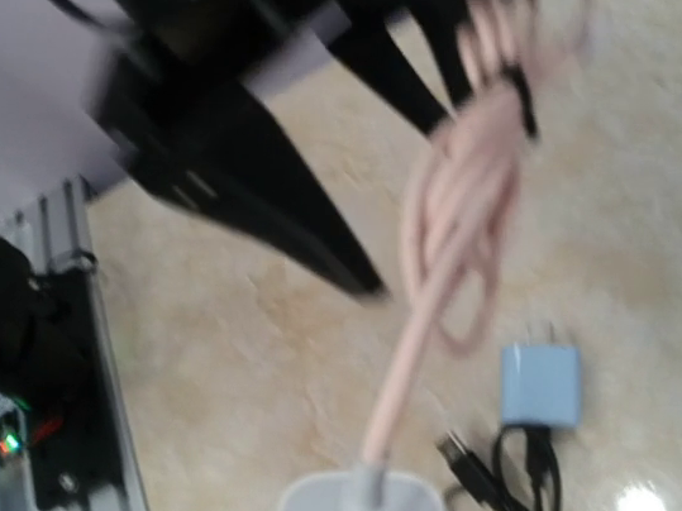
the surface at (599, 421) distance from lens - 33cm
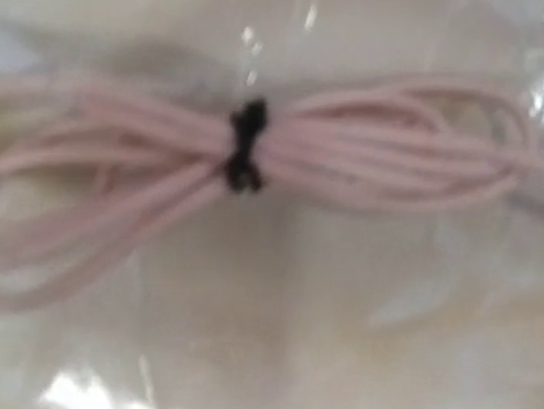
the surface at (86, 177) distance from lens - 14cm
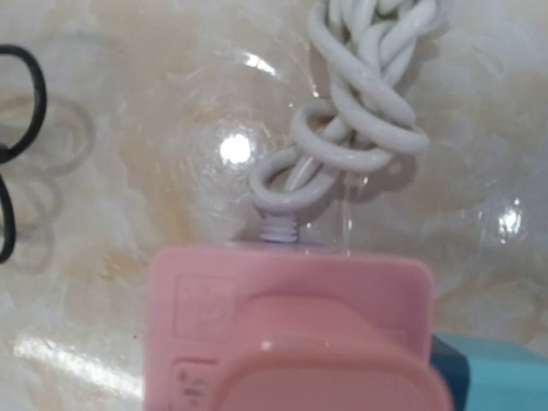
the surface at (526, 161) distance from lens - 18cm
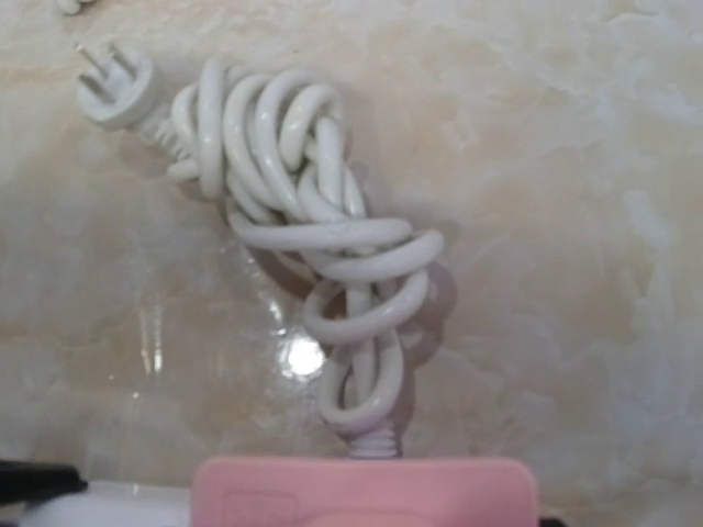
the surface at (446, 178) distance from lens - 20cm
